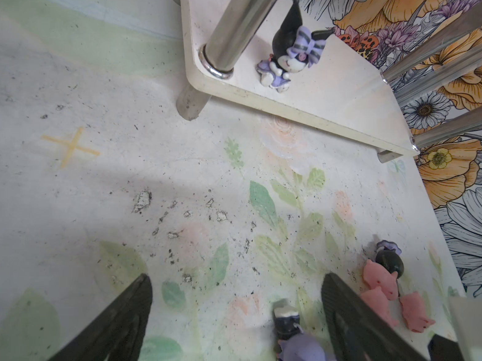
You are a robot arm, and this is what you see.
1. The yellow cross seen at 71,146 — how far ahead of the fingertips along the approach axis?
3.1 inches.
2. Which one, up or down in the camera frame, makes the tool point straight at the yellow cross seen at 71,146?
Up.
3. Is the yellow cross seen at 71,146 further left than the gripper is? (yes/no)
Yes.
